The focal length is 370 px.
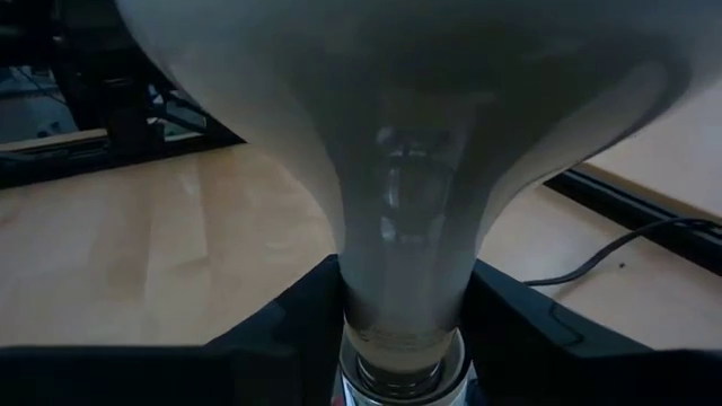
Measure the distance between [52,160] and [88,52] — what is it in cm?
12.6

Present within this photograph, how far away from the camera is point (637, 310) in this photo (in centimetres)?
21.1

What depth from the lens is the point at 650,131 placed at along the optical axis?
1.419 feet

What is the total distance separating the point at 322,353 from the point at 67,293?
257mm

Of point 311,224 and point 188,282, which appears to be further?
point 311,224

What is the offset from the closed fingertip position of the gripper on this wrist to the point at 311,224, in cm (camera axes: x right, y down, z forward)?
(-5.3, -0.2, 19.2)

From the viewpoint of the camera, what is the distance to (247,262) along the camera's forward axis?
0.26 meters

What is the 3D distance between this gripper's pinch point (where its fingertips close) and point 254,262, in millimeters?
180

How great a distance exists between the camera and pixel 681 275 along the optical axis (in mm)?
233

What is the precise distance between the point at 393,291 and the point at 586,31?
0.190 ft

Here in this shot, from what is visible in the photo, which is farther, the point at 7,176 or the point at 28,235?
the point at 7,176

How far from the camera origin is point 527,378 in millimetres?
67

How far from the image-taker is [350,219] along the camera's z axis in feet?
0.24

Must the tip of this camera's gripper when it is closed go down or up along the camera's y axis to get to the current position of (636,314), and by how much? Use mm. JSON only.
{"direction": "down", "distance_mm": 44}

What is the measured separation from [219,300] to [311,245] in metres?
0.08

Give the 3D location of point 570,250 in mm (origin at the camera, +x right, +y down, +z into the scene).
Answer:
(146, 33, 259)

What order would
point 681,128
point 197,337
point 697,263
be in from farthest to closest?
point 681,128 → point 697,263 → point 197,337

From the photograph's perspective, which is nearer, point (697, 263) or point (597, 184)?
point (697, 263)

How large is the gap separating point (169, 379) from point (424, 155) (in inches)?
1.74

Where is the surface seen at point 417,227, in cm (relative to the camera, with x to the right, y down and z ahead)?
(1.0, 0.4, 7.0)

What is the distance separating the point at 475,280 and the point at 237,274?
20.3 cm

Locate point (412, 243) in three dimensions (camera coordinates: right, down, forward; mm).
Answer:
(10, 8, 73)

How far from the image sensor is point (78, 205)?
34.7 cm

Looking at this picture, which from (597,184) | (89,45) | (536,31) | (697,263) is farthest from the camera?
(89,45)

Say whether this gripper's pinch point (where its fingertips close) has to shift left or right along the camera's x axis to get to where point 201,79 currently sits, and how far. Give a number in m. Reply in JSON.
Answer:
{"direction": "left", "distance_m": 0.035}

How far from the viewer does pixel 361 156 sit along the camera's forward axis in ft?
0.20

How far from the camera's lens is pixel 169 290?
244mm
